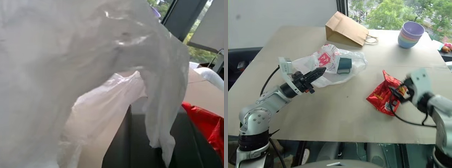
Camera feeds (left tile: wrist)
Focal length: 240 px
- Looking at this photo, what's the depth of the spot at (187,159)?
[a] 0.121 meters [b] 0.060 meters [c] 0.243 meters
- b
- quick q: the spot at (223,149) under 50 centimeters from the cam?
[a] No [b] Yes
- b
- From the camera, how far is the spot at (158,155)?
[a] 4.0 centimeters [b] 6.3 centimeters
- b
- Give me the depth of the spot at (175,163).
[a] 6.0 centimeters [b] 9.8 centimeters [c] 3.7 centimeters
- a
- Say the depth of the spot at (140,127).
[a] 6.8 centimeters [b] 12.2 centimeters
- a
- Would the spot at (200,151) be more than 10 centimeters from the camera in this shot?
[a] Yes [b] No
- b
